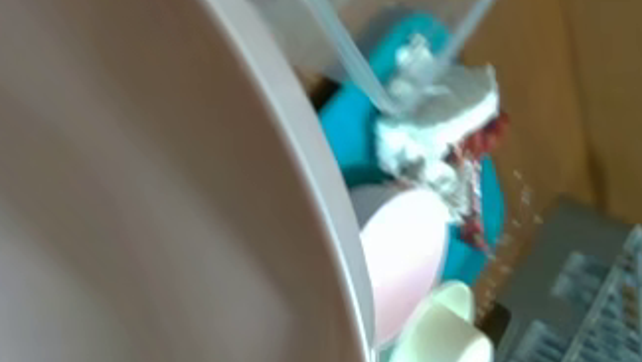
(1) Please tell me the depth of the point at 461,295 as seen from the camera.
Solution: 0.534 m.
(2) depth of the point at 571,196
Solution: 0.810 m.
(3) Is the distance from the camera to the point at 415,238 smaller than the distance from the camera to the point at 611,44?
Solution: Yes.
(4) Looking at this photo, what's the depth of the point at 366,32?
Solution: 0.418 m.
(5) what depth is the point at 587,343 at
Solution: 0.787 m.
